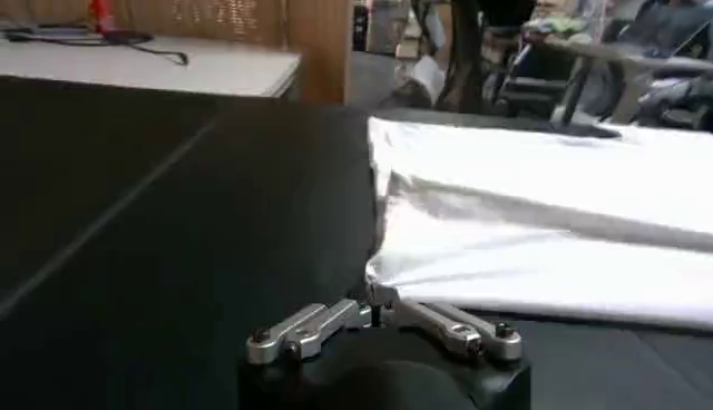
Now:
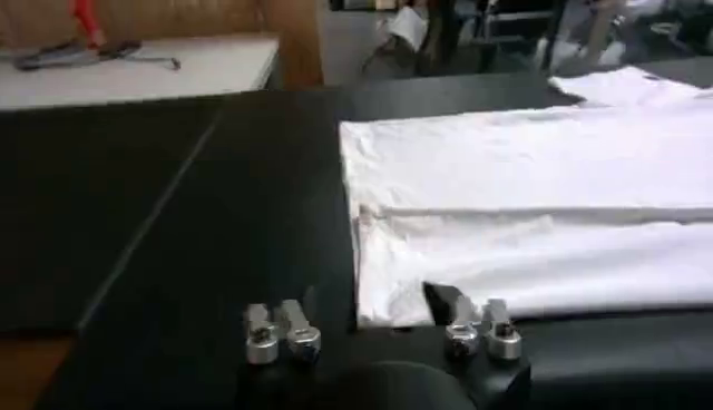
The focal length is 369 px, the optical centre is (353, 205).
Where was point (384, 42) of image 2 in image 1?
[402, 85]
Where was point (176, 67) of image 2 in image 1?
[185, 63]
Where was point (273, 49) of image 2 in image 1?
[294, 64]
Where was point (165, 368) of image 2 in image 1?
out of view
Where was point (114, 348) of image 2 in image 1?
out of view
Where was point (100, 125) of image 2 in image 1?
[71, 104]
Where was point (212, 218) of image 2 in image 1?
[176, 249]
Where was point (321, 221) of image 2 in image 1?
[341, 279]
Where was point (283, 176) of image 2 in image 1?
[290, 202]
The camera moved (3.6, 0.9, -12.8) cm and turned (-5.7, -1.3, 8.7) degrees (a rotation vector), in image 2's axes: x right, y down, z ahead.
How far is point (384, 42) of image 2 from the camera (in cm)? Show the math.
In image 1: (402, 85)
Lens distortion: small
With the camera's turn undone = (402, 85) rotated by (5.7, 1.3, -8.7) degrees = (390, 36)
Shift in x = 390 − 384 = 6 px, too small to triangulate
Depth ≈ 428.7 cm
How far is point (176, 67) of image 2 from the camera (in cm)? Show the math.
In image 1: (185, 63)
Lens distortion: small
With the camera's turn undone = (185, 63) rotated by (5.7, 1.3, -8.7) degrees = (166, 49)
Shift in y = 49 − 67 = -18 px
Pixels from centre = 49 − 205 = -156 px
Depth = (focal length × move down − pixels from centre × move ahead) ÷ shift = (369 × 0.9 − (-156) × (-12.8)) ÷ (-18) = (332.1 − 1996.8) ÷ (-18) = -1664.7 ÷ (-18) = 92.5 cm
